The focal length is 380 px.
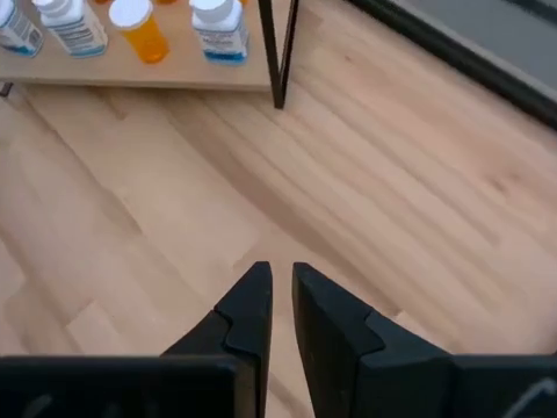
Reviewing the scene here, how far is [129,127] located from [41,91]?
0.157 metres

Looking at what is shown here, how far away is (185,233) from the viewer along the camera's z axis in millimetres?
421

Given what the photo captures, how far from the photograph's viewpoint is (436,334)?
0.371 m

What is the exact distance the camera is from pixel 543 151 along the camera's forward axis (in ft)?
1.361

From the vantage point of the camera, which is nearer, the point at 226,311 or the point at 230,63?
the point at 226,311

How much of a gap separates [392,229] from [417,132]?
115mm

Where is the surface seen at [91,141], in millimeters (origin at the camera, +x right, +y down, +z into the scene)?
(-243, -88, 469)

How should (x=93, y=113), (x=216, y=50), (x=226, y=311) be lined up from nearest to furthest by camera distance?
(x=226, y=311) → (x=216, y=50) → (x=93, y=113)

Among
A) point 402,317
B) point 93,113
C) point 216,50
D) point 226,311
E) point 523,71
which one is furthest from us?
point 93,113

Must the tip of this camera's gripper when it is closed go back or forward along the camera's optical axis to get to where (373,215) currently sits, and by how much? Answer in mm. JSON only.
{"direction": "forward", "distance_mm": 300}

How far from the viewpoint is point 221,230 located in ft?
1.376

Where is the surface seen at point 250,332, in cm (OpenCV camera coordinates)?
(-0.5, 2.1, 6.5)

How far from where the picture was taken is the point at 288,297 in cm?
39.2

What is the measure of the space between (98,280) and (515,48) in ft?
1.788

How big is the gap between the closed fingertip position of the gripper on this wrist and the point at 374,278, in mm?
301

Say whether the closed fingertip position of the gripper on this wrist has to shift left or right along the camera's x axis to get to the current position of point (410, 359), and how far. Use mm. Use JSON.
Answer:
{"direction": "right", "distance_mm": 18}

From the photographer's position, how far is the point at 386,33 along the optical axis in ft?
1.556

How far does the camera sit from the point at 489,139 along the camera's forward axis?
16.67 inches

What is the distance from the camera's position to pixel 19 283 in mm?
421

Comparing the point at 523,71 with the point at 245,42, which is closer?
the point at 245,42

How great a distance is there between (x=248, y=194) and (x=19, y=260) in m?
0.291

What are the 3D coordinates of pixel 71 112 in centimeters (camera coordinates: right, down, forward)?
(-27.9, -13.1, 48.5)

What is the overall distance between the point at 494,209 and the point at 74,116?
51.4 cm

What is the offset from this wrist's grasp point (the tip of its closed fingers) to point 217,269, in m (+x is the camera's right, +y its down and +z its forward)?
(-0.068, 0.047, 0.297)

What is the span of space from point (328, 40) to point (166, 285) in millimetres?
357

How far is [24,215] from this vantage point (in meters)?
0.447

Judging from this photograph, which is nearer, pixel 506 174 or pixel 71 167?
pixel 506 174
